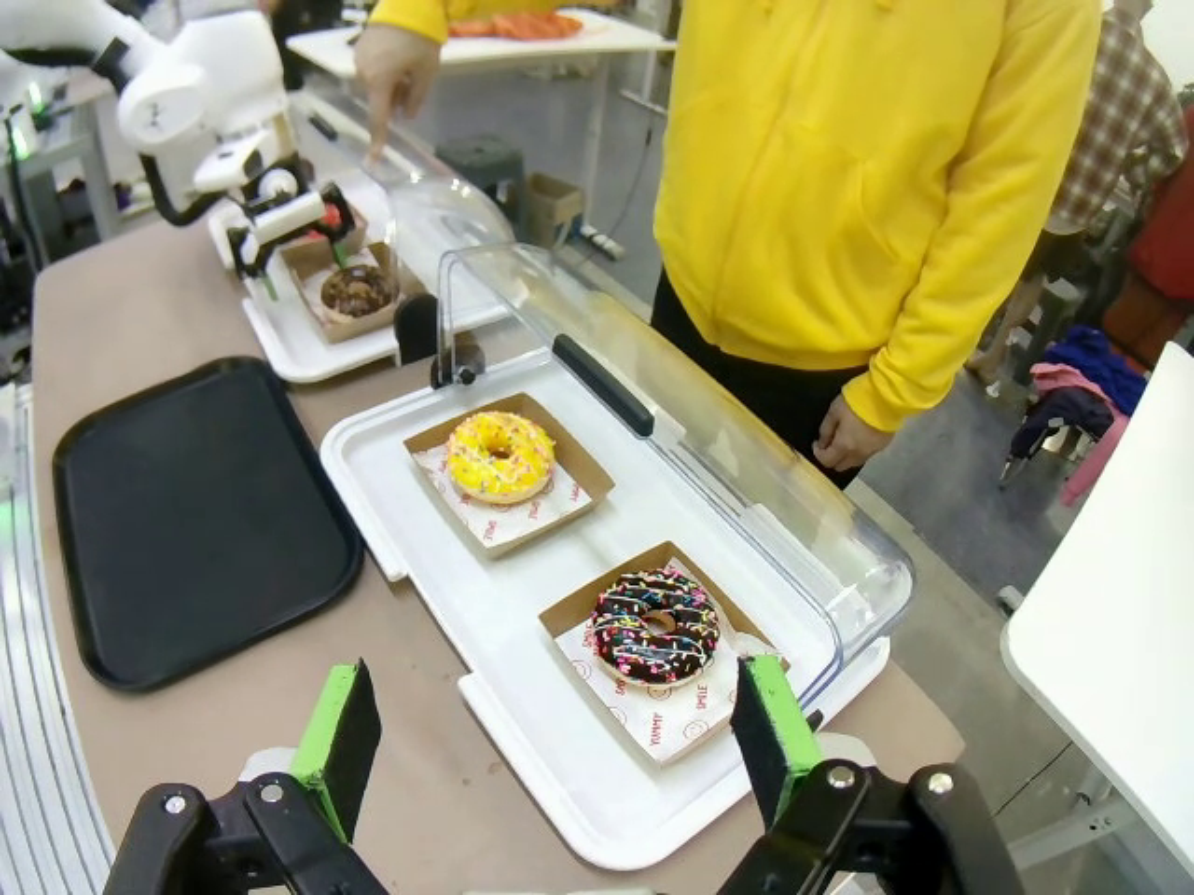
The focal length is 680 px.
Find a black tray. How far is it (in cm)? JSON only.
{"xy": [209, 532], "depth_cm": 52.2}
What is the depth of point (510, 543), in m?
0.533
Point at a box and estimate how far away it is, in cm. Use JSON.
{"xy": [499, 530], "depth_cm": 55.2}
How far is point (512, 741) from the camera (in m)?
0.417
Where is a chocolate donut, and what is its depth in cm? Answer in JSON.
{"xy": [355, 289], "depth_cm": 73.1}
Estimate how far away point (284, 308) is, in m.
0.738
